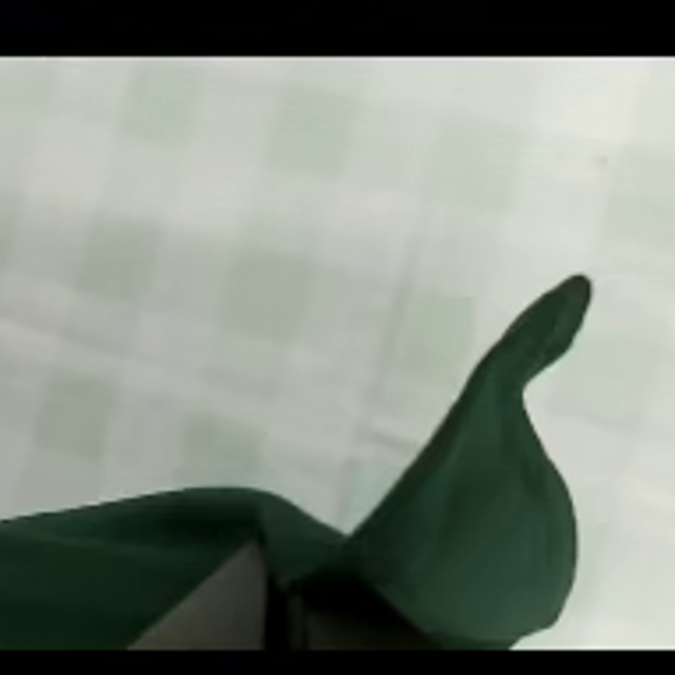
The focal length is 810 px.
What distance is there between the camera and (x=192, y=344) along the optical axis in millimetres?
390

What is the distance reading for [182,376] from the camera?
0.389m

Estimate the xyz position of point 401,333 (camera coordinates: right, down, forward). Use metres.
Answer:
(0.029, -0.001, 0.374)

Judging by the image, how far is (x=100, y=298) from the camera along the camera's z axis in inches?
15.72

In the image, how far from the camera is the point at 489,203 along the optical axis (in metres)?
0.373

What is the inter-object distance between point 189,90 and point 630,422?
0.841ft

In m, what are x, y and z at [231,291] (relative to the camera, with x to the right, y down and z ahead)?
(-0.051, -0.022, 0.389)

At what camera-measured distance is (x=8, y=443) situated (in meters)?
0.401

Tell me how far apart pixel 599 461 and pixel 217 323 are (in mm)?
183

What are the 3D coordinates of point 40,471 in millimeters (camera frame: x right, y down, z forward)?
(-150, 68, 397)

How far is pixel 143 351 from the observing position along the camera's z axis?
15.49 inches

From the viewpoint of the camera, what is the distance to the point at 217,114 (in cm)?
39.8

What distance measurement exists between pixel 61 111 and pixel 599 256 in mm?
269

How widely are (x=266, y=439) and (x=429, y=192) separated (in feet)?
0.447

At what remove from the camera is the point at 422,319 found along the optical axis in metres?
0.373

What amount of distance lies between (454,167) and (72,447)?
227 millimetres

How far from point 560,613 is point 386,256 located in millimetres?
175

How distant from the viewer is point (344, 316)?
379 millimetres
